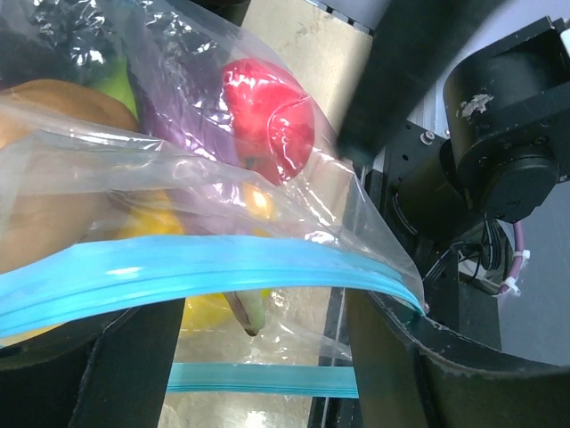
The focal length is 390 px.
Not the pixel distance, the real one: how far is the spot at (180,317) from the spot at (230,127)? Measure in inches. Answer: About 3.9 inches apart.
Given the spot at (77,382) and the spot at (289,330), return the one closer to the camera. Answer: That's the spot at (77,382).
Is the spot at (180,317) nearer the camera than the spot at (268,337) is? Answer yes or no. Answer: Yes
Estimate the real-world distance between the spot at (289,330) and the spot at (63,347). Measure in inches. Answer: It comes to 7.0 inches.
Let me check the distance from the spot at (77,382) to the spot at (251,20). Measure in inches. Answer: Looks like 15.1 inches.
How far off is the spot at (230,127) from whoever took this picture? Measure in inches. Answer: Approximately 7.7 inches.
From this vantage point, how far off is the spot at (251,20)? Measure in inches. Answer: The camera is 15.0 inches from the spot at (251,20).
